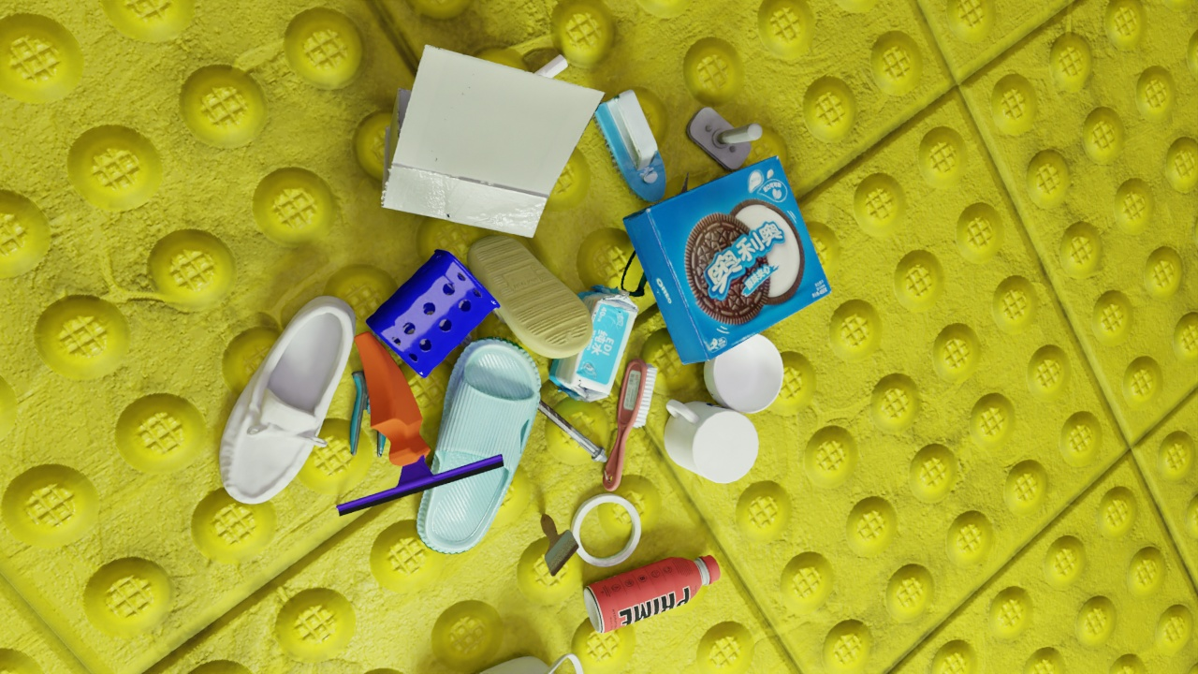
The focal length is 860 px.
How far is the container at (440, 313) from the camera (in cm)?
93.4
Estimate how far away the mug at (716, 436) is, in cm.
109.7
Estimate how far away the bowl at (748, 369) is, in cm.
112.8
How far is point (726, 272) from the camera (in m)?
1.047
